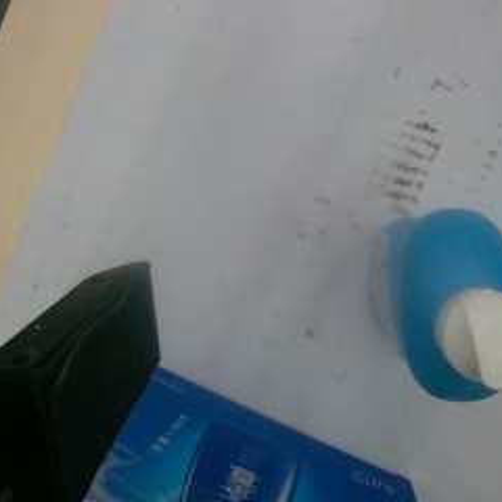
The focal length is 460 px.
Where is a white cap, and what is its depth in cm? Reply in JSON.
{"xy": [482, 323], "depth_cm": 15.6}
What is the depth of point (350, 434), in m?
0.35
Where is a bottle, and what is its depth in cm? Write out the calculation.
Position in the image: (444, 277)
Edges: (428, 217), (473, 399)
Size in pixels = sqrt((473 - 428)^2 + (399 - 217)^2) = 187 px
Actual size: about 7.9 cm
Distance from the camera = focal length * actual size / size in pixels = 460 * 7.9 / 187 = 19.4 cm
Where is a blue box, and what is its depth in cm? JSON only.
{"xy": [199, 450], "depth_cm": 26.9}
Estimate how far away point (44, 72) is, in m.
0.38
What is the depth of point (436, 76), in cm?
34.3
